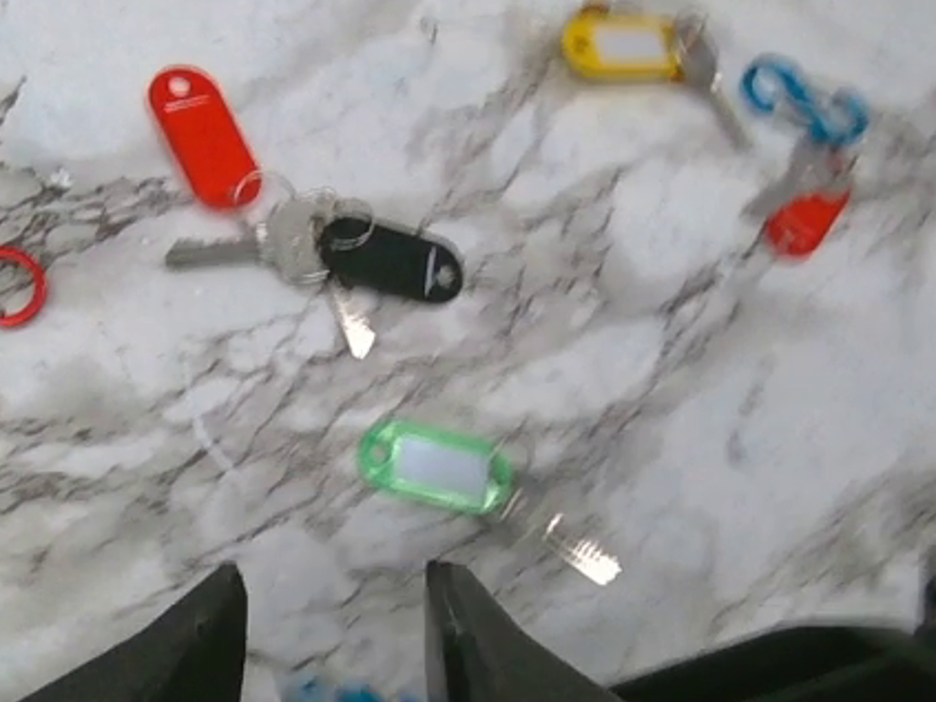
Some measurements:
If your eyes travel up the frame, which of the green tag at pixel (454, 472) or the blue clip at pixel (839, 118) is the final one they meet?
The blue clip.
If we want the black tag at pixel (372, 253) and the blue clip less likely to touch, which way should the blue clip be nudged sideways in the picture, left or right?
Right.
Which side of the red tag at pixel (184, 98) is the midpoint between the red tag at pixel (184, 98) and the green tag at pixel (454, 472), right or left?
Right.
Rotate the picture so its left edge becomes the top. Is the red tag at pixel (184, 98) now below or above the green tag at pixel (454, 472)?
Above.
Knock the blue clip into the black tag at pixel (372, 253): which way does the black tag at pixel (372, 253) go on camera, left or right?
Left.
